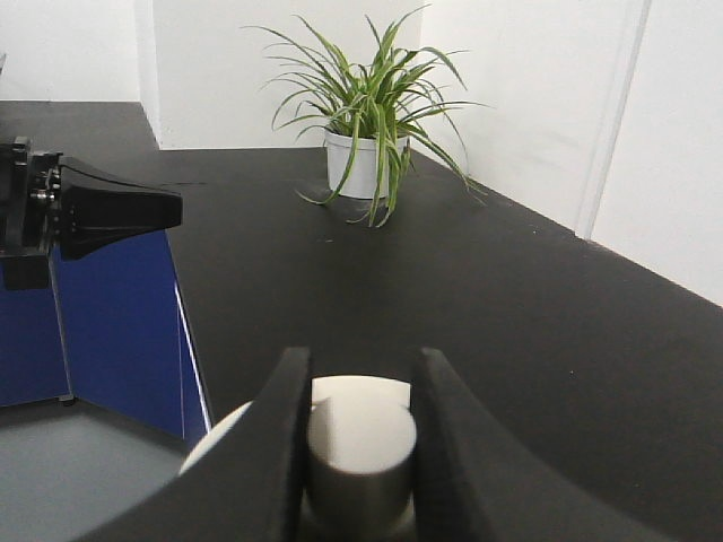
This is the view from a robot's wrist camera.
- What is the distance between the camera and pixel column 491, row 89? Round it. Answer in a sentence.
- Pixel column 491, row 89 sits 1.28 m from the camera.
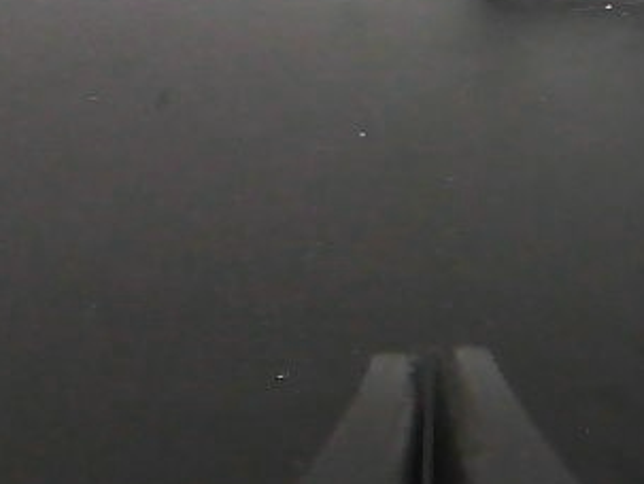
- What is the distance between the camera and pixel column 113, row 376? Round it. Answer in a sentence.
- Pixel column 113, row 376 sits 0.37 m from the camera.
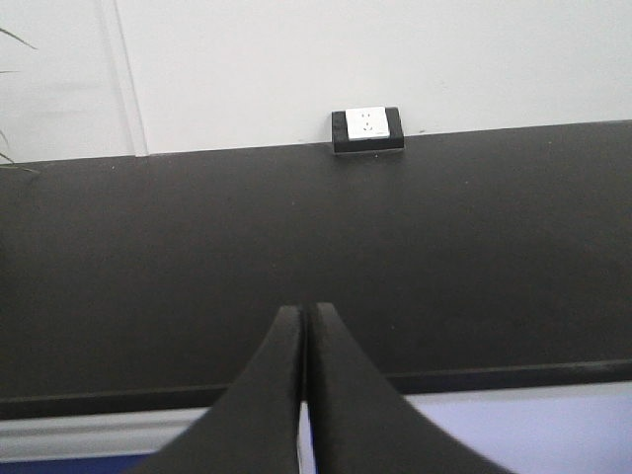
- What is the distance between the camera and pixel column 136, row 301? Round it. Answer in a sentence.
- Pixel column 136, row 301 sits 0.55 m from the camera.
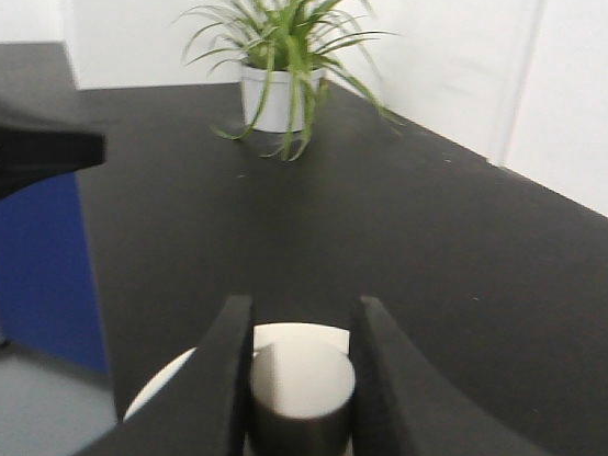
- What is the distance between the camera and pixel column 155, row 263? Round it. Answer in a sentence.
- Pixel column 155, row 263 sits 0.66 m from the camera.
